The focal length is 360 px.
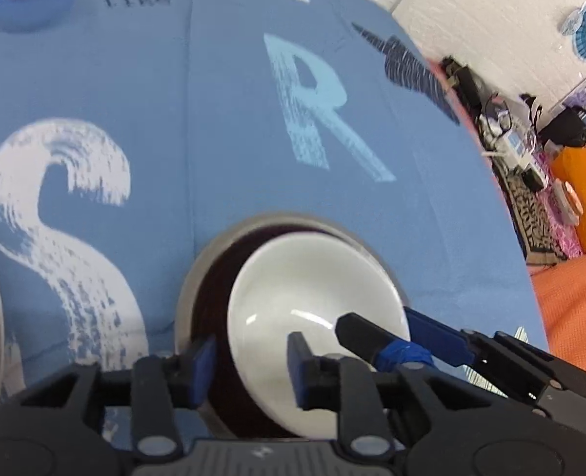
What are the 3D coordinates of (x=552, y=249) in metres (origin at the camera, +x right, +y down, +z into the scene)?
(0.647, 0.021, 0.737)

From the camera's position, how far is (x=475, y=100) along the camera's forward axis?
2.661 feet

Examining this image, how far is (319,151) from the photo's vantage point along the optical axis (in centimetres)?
32.5

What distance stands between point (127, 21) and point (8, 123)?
0.18 m

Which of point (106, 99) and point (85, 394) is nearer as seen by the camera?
point (85, 394)

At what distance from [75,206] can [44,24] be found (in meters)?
0.23

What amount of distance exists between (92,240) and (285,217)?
0.381ft

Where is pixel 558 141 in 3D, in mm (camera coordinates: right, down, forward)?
(1067, -391, 1132)

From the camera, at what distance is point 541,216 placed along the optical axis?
0.79 meters

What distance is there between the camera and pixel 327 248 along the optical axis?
0.19 m

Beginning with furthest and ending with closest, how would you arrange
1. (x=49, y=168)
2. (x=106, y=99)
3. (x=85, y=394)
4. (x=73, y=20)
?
(x=73, y=20) → (x=106, y=99) → (x=49, y=168) → (x=85, y=394)

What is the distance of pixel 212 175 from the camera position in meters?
0.26

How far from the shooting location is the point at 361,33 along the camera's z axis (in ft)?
1.77

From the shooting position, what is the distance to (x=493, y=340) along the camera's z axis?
0.568ft

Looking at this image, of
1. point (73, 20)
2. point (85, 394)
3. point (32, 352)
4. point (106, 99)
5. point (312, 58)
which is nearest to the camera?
point (85, 394)

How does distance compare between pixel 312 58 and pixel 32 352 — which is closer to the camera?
pixel 32 352

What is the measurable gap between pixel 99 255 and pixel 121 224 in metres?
0.03

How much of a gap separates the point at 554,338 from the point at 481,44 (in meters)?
0.81

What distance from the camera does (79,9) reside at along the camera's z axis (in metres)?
0.28

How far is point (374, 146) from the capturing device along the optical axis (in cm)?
37.1

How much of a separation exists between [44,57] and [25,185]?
0.465 ft

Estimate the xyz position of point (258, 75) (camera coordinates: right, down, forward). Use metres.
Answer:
(-0.033, -0.164, 0.341)

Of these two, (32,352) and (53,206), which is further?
(53,206)
